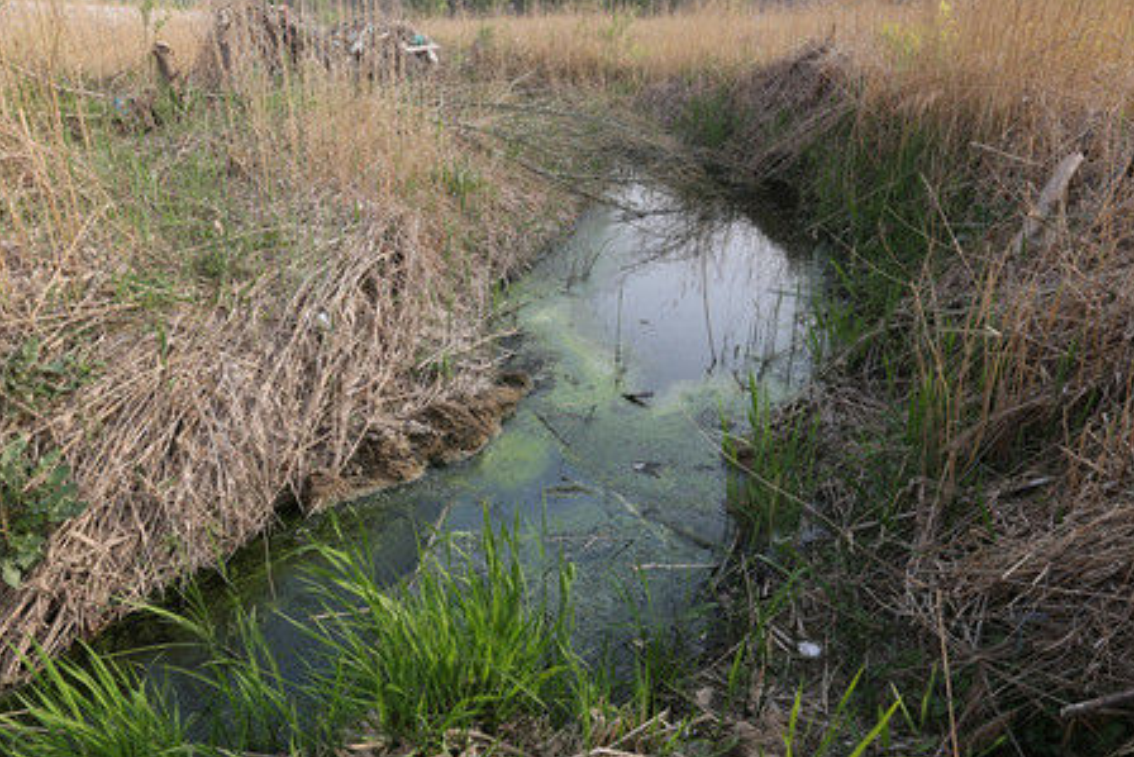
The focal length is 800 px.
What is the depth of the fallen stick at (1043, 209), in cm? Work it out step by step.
Endpoints: (1080, 151), (1013, 255)
Actual size ~ 46.8 cm
Size in the image = sqrt((1080 - 1013)**2 + (255 - 151)**2) = 124 px
Distance = focal length * actual size / size in the image = 800 * 46.8 / 124 = 301.9 cm
